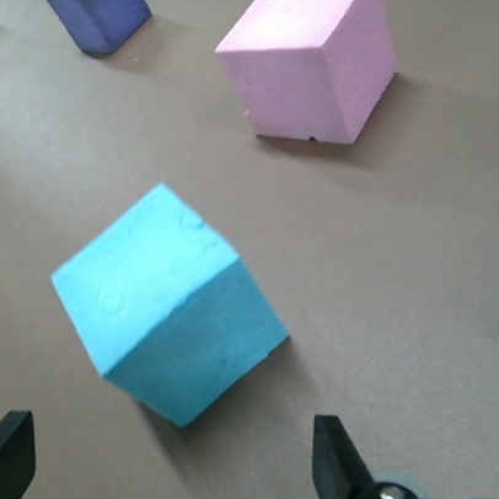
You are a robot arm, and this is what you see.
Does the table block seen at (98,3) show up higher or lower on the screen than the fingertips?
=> The table block seen at (98,3) is higher in the camera image.
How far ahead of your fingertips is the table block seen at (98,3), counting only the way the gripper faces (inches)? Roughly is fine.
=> Ignoring sideways offset, the table block seen at (98,3) is ahead of the fingertips along the gripper's pointing direction by 12 in.
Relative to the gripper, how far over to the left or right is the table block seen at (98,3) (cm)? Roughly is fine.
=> The left/right displacement of the table block seen at (98,3) relative to the tool tip is 9 cm to the left.
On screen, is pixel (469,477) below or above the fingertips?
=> In the frame, pixel (469,477) is below the fingertips.
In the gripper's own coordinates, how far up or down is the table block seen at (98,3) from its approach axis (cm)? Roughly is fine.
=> The gripper's vertical error to the table block seen at (98,3), expressed in its own frame, is 25 cm up.
